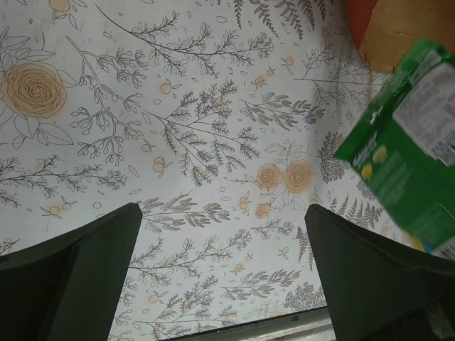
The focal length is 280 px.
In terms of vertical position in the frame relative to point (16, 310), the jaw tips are further up.
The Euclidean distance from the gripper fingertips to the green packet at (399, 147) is 199 mm.
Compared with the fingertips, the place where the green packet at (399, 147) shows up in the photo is higher.
